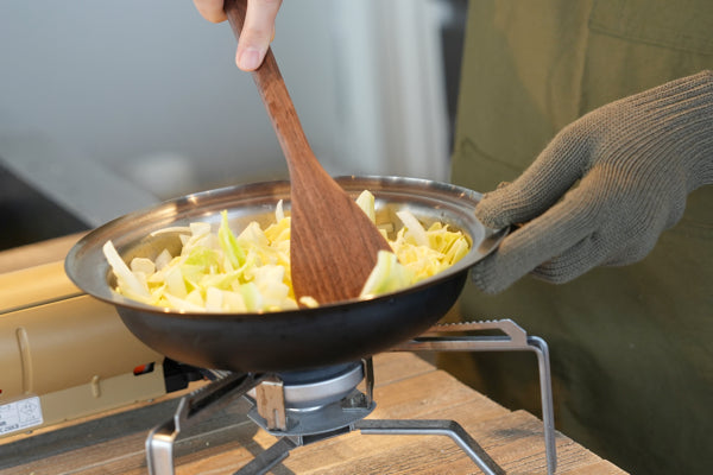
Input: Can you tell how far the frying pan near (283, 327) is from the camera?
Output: 23.0 in
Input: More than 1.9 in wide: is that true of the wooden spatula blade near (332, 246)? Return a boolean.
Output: true
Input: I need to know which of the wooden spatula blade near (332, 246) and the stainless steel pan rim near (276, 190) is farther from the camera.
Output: the stainless steel pan rim
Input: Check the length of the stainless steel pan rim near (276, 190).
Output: 10.6 in
